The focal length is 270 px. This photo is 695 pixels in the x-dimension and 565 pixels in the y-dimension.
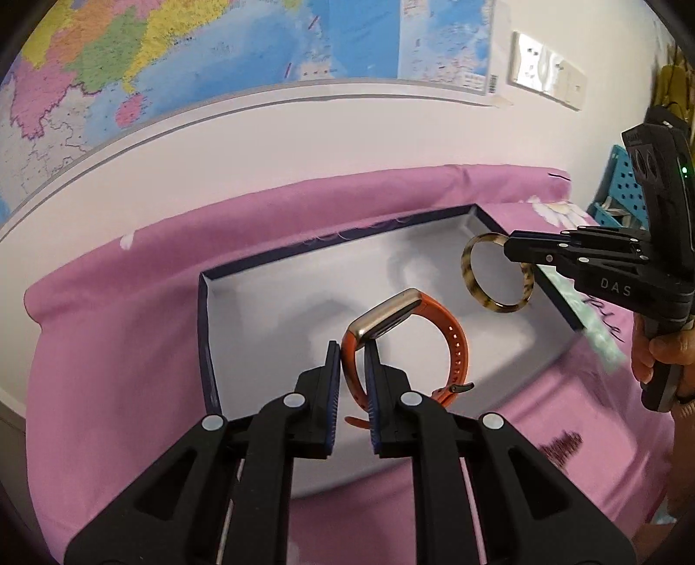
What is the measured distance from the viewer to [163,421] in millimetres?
147

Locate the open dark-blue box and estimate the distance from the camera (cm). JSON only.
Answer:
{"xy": [204, 330], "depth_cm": 18.0}

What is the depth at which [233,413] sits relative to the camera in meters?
0.157

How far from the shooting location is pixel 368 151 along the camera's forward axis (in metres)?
0.284

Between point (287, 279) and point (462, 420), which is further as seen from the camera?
point (287, 279)

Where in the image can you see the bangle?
(471, 283)

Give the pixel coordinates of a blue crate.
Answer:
(617,183)

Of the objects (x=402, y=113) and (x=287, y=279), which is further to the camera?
(x=402, y=113)

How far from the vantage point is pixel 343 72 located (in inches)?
8.10

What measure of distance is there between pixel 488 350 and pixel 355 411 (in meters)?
0.119

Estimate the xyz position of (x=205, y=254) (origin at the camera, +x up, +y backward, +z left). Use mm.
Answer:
(29, -269, 163)

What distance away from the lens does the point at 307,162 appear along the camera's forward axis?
0.271 meters

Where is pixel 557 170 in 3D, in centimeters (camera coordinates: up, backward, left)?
(23.1, -39.8, -43.5)

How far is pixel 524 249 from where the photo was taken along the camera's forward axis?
0.160 metres

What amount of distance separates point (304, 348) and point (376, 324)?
9.6 centimetres

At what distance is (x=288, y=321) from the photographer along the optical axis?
0.210m

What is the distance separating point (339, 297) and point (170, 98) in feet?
0.823

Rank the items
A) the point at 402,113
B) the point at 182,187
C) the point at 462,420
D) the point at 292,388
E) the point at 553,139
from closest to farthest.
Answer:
the point at 462,420
the point at 292,388
the point at 182,187
the point at 402,113
the point at 553,139

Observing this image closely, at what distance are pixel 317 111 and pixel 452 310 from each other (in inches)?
9.19

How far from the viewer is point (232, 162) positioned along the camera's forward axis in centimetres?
23.9
